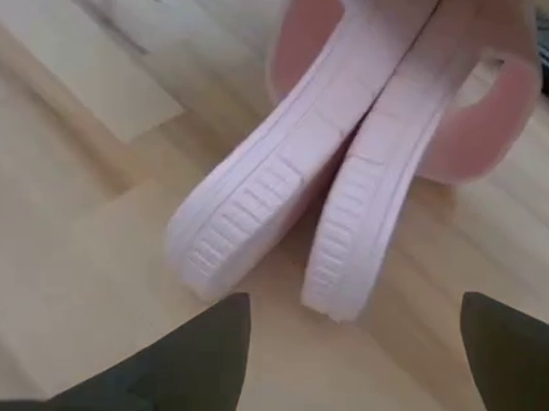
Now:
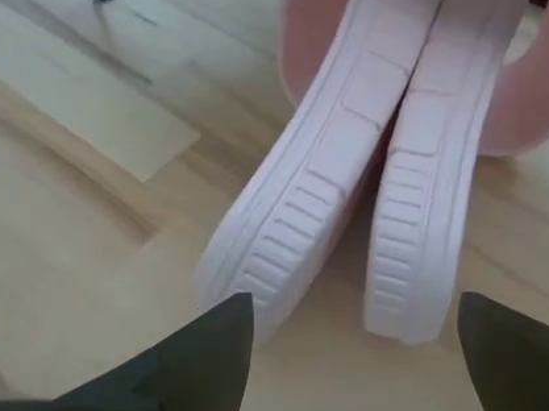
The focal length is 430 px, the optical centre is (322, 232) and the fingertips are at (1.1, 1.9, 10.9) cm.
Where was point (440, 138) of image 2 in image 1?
[389, 152]
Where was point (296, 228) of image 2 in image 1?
[261, 201]
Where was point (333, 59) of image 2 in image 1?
[316, 71]
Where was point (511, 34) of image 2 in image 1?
[461, 82]
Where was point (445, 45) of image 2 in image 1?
[408, 80]
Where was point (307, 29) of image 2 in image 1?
[301, 38]
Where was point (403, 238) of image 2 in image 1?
[346, 226]
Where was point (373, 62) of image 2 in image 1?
[347, 80]
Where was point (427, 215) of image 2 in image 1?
[367, 210]
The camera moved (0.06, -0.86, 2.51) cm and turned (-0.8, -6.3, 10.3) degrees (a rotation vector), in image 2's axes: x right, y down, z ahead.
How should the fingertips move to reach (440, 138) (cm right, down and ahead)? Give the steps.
Match in image 1: (389, 152)
Lens distortion: small
Corrected for the turn = (389, 152) rotated by (0.8, 6.3, -10.3) degrees = (422, 129)
Disparity in x = 422 - 440 = -18 px
Pixels from centre = 422 - 322 = 100 px
Depth = (focal length * move right - pixels from centre * move ahead) / disparity = (430 * 0.06 - 100 * 2.51) / (-18) = (25.8 - 251) / (-18) = -225.2 / (-18) = 12.5 cm
Right of the camera = (x - centre x) * depth / focal length = (440 - 322) * 12.5 / 430 = 3.4 cm
Down from the camera = (y - centre y) * depth / focal length = (138 - 232) * 12.5 / 430 = -2.7 cm
From the fingertips = (right, down, depth) - fingertips = (3.4, -2.7, 12.5) - (1.1, 1.9, 10.9) = (2.3, -4.6, 1.6) cm
Would the fingertips close on that exact spot? no
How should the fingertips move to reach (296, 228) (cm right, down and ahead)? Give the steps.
Match in image 1: (261, 201)
Lens distortion: small
Corrected for the turn = (261, 201) rotated by (0.8, 6.3, -10.3) degrees = (303, 202)
Disparity in y = 202 - 228 = -26 px
Pixels from centre = 202 - 232 = -30 px
Depth = (focal length * move down - pixels from centre * move ahead) / disparity = (430 * (-0.86) - (-30) * 2.51) / (-26) = (-369.8 - (-75.3)) / (-26) = -294.5 / (-26) = 11.3 cm
Right of the camera = (x - centre x) * depth / focal length = (296 - 322) * 11.3 / 430 = -0.7 cm
Down from the camera = (y - centre y) * depth / focal length = (228 - 232) * 11.3 / 430 = -0.1 cm
From the fingertips = (right, down, depth) - fingertips = (-0.7, -0.1, 11.3) - (1.1, 1.9, 10.9) = (-1.8, -2.0, 0.4) cm
Would the fingertips close on that exact spot? maybe
